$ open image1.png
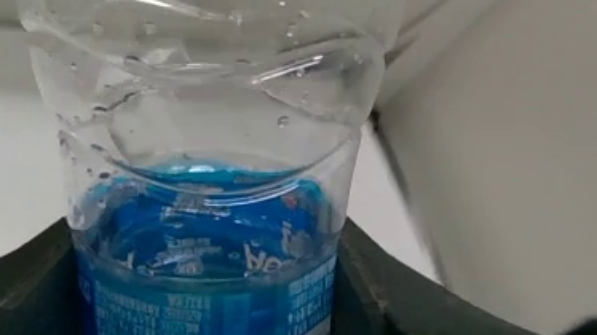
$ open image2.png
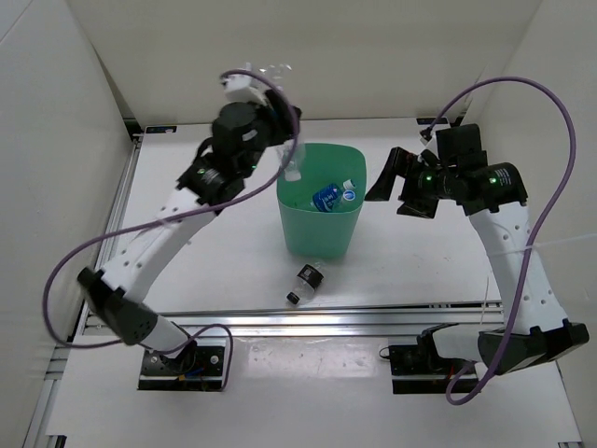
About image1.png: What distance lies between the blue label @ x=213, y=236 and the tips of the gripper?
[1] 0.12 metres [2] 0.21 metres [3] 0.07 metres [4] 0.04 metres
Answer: 4
